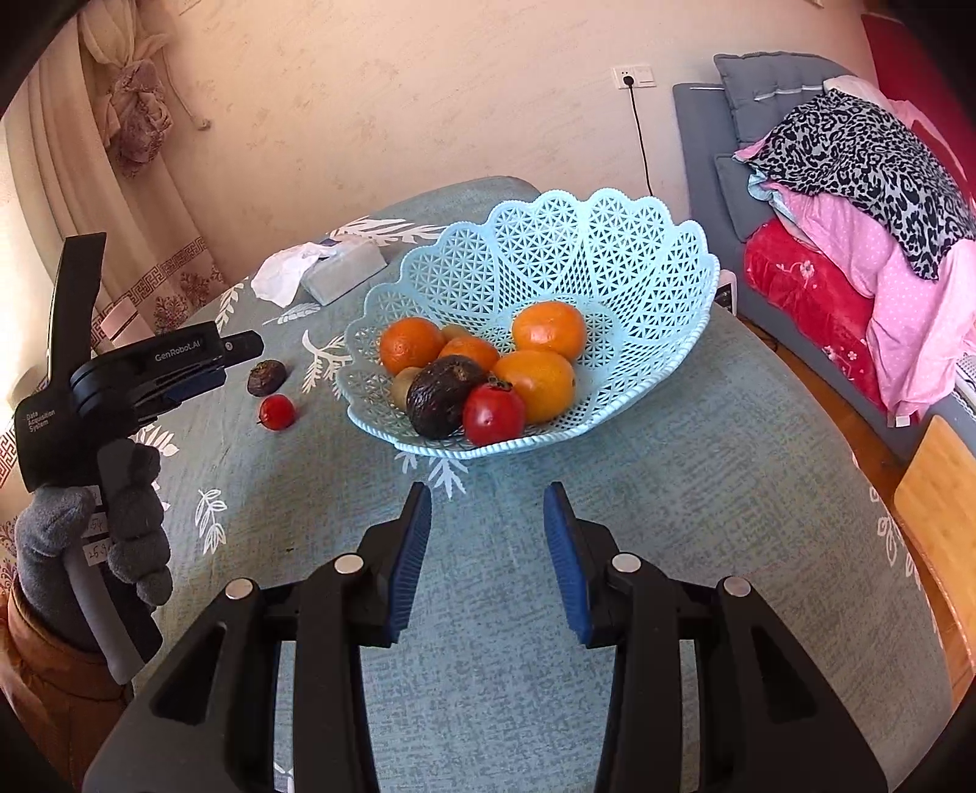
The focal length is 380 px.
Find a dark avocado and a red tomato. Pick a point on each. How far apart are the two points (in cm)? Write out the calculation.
Dark avocado: pixel (438, 392), depth ≈ 15.9 cm
Red tomato: pixel (493, 416), depth ≈ 15.2 cm
Difference in the image plane ≈ 2.5 cm
Depth difference = 15.9 − 15.2 = 0.7 cm
Distance = √(difference in the image plane² + depth difference²) = √(2.5² + 0.7²) = 2.6 cm
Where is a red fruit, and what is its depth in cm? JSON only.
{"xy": [276, 414], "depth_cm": 24.9}
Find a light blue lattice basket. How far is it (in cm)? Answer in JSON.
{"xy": [642, 276], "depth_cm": 20.9}
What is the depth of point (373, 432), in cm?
16.1
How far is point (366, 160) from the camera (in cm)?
91.8
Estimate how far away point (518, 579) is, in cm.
13.8
